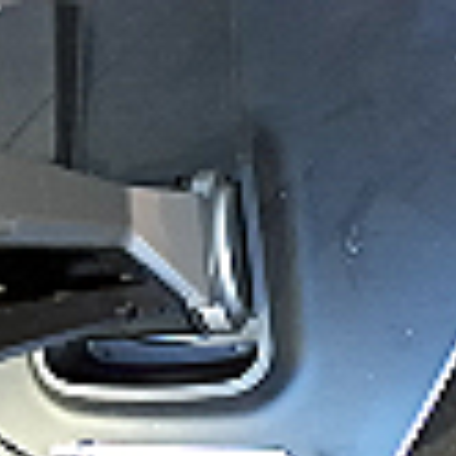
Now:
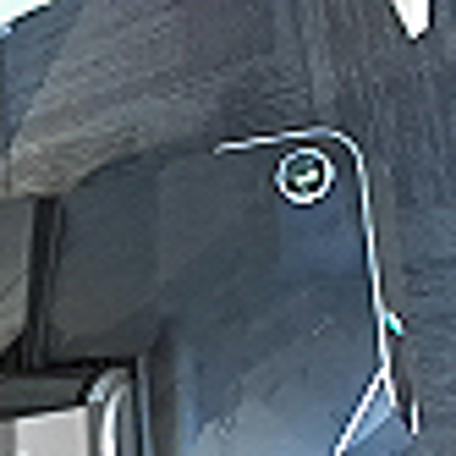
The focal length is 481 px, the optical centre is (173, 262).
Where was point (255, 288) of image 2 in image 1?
[385, 61]
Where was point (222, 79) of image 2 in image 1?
out of view
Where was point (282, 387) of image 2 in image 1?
[431, 179]
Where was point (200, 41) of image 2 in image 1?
out of view
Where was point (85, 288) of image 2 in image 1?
[133, 102]
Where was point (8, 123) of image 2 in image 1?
out of view
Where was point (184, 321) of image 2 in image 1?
[285, 116]
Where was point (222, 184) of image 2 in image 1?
out of view
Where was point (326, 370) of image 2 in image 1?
out of view
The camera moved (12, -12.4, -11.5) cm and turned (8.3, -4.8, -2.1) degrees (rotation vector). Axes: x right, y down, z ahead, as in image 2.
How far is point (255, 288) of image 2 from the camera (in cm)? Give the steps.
Same point in image 1: (385, 61)
Lens distortion: small
With the camera's turn undone = (385, 61) rotated by (-8.3, 4.8, 2.1) degrees = (430, 141)
Disparity in x = 430 - 255 = 175 px
Pixels from centre = 430 - 173 = 257 px
Depth = (focal length * move right - pixels from centre * move ahead) / disparity = (481 * 12 - 257 * (-11.5)) / 175 = (5772 - (-2955.5)) / 175 = 8727.5 / 175 = 49.9 cm
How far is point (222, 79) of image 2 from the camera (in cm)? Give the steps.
Same point in image 1: out of view, so can't triangulate
Depth ≈ 84.9 cm
